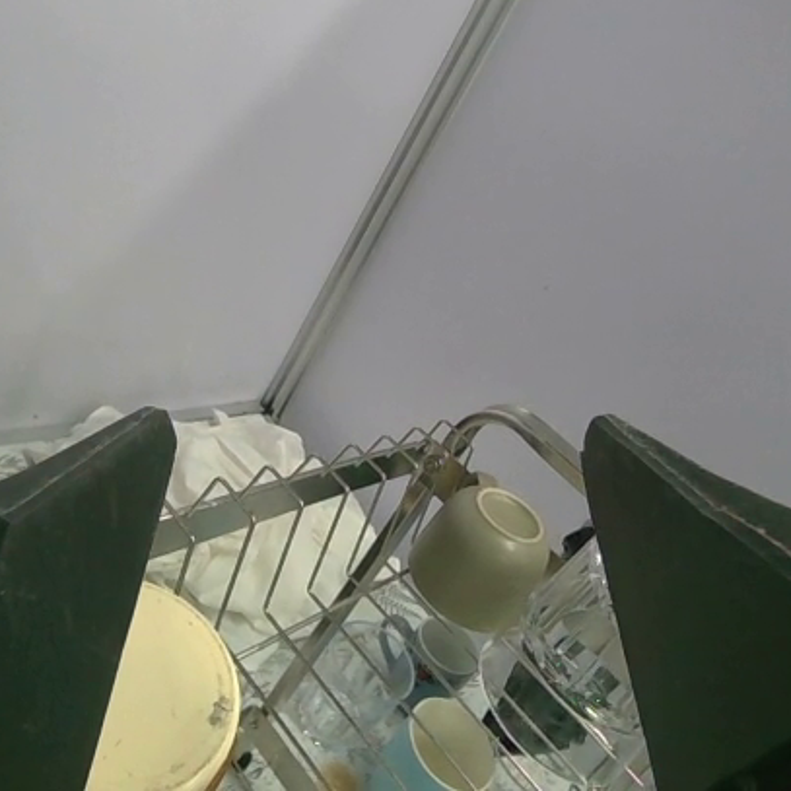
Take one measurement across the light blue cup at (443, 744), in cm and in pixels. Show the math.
Physical size ≈ 9.0 cm
Opposite edges: (387, 744), (492, 744)
Size in pixels = 492 − 387 = 105 px
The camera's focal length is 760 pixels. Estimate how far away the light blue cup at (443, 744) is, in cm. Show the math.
Distance = focal length × physical size ÷ size in pixels = 760 × 9.0 ÷ 105 = 65.1 cm
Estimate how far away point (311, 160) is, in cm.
88.1
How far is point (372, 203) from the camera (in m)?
1.001
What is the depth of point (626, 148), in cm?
80.4
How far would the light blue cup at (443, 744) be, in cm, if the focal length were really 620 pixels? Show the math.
Distance = focal length × physical size ÷ size in pixels = 620 × 9.0 ÷ 105 = 53.1 cm
